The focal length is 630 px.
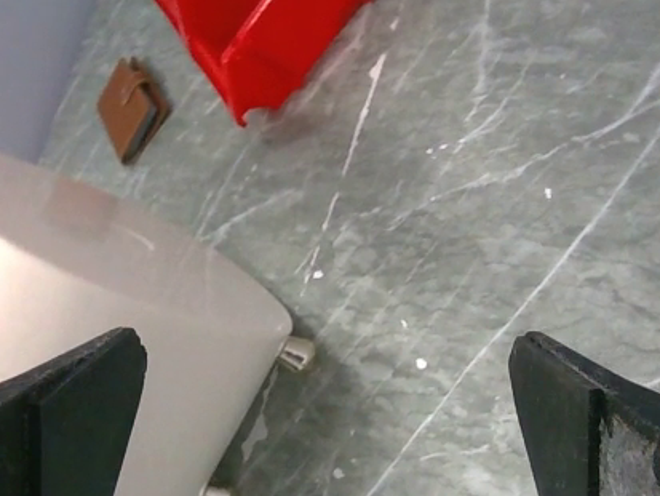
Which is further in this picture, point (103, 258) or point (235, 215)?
point (235, 215)

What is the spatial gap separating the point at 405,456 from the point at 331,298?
125 millimetres

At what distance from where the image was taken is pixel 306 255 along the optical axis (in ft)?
1.583

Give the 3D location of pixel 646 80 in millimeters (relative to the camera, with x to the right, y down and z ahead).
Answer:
(180, -95, 352)

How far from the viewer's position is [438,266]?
0.407 m

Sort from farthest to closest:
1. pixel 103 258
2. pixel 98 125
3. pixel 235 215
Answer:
pixel 98 125 > pixel 235 215 > pixel 103 258

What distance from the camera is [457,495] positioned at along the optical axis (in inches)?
14.22

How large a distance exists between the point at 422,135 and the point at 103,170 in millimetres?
410

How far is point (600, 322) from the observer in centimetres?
33.5

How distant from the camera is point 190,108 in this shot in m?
0.626

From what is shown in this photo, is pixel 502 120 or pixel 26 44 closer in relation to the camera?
pixel 502 120

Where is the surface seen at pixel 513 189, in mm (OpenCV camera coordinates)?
(114, -36, 387)

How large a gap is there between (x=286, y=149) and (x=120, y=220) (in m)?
0.164

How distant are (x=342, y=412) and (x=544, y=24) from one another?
28.7 cm

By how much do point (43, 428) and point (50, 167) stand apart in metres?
0.753

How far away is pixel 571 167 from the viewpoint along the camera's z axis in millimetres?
368

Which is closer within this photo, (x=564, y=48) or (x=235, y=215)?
(x=564, y=48)

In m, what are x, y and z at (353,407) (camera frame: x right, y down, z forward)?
(0.016, 0.107, 0.421)

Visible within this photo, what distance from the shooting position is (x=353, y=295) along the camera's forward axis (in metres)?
0.445

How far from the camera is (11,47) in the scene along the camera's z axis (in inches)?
30.68

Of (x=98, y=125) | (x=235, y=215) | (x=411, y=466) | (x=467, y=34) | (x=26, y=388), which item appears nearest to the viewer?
(x=26, y=388)

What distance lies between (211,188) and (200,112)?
3.45 inches

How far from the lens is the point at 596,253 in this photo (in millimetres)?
346
